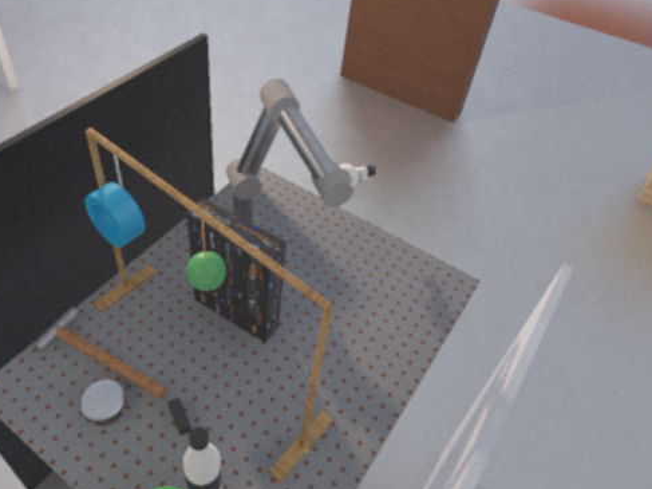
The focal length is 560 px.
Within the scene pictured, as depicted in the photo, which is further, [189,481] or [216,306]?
[216,306]

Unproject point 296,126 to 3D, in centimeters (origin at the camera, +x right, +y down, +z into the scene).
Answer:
(-6.2, -24.7, 115.5)

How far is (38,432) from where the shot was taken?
105.3 cm

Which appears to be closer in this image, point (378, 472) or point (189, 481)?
point (189, 481)

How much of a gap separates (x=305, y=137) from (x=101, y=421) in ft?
2.253

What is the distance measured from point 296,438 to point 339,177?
0.520 m

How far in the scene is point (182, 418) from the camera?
1081mm

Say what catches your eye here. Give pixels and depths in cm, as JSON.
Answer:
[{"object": "block", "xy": [180, 415], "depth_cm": 108.3}, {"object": "can", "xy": [103, 402], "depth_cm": 107.1}]

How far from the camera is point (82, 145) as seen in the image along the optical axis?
124.4 cm

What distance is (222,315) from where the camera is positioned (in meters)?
1.266

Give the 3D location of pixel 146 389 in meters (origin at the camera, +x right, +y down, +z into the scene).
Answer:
(-0.361, 0.289, 1.118)

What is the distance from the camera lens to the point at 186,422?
1.077 m

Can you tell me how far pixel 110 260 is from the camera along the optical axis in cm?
154.9

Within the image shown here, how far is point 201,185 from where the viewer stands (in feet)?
5.818

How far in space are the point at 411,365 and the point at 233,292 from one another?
0.417 m

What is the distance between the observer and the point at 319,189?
3.828 ft

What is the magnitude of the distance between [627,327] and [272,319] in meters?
1.921

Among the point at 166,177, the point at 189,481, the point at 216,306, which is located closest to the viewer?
the point at 189,481
